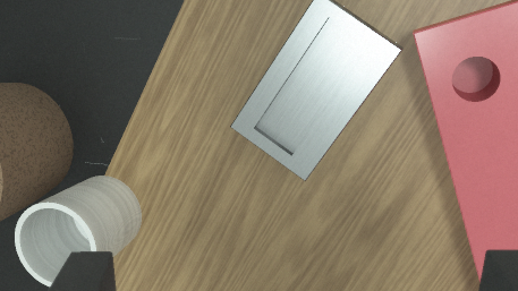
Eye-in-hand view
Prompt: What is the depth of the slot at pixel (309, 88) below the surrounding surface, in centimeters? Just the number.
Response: 0.4

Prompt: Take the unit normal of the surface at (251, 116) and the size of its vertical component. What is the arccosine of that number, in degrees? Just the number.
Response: 1

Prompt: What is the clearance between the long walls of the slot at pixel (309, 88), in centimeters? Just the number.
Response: 2.0

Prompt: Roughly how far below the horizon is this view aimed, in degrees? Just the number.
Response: 70

